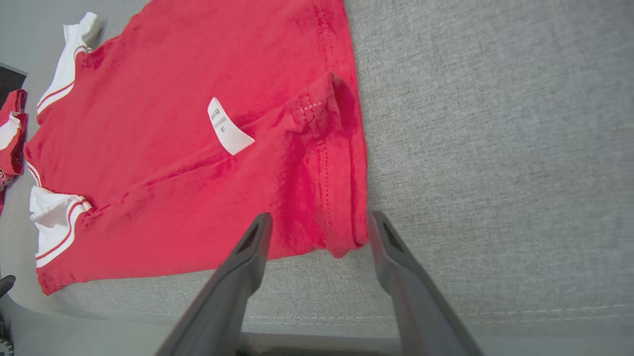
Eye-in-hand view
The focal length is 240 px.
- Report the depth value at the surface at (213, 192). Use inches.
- 7.0in
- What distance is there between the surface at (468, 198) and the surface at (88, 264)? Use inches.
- 12.7in
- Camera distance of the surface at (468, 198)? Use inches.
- 4.6in
